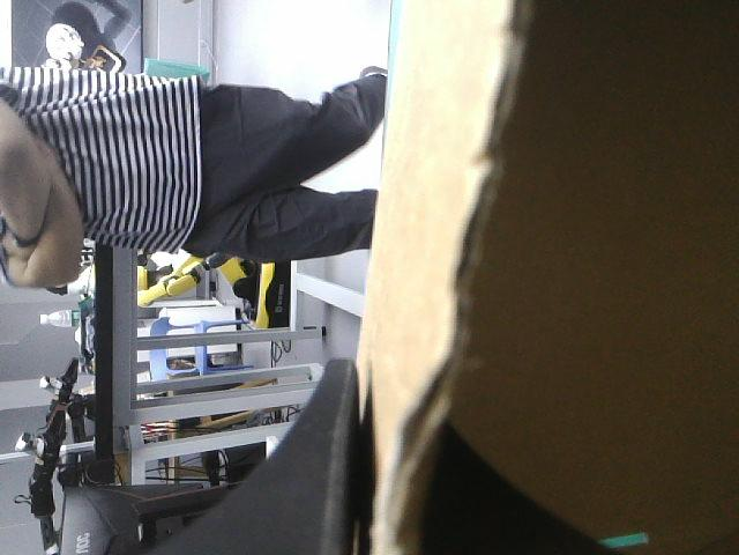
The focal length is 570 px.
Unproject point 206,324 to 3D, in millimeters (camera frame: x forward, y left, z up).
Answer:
(3419, 947, -450)

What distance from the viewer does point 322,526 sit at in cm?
6.3

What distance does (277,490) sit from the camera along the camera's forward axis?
0.233 feet

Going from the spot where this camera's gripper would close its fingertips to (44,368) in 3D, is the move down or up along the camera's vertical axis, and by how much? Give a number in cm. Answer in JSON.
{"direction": "down", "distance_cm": 81.8}

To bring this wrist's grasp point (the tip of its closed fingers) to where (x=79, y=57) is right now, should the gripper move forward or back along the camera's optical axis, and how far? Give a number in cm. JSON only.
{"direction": "forward", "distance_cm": 429.3}

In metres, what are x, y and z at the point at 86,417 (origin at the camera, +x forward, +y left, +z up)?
(2.080, 1.005, -0.609)

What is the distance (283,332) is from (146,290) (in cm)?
80.4

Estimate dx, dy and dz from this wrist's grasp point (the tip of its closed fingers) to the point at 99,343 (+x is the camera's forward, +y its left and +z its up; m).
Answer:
(1.525, 0.758, -0.240)

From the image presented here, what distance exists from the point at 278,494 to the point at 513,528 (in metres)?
0.03

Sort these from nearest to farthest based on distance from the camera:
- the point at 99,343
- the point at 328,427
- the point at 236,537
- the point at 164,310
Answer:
the point at 236,537 → the point at 328,427 → the point at 99,343 → the point at 164,310

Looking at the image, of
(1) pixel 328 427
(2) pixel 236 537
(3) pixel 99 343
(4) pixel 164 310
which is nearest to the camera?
(2) pixel 236 537

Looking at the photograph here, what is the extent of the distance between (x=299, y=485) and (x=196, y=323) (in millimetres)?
3504

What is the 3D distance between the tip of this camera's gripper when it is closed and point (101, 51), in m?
5.04

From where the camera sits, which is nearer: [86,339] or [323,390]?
[323,390]

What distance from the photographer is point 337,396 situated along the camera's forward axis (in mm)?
97

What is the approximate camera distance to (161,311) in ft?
11.22

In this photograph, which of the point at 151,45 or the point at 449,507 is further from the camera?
the point at 151,45

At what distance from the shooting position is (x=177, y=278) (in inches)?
127.71

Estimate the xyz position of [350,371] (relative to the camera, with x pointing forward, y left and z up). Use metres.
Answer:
(0.108, 0.003, -0.023)

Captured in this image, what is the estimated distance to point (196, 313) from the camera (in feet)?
11.27

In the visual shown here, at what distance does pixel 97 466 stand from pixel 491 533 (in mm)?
2006

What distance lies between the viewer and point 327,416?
9.1cm

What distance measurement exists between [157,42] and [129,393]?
3560mm

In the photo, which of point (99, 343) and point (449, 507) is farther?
point (99, 343)

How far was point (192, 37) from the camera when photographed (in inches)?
179.80

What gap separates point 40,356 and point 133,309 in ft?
9.69

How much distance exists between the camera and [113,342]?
1.69m
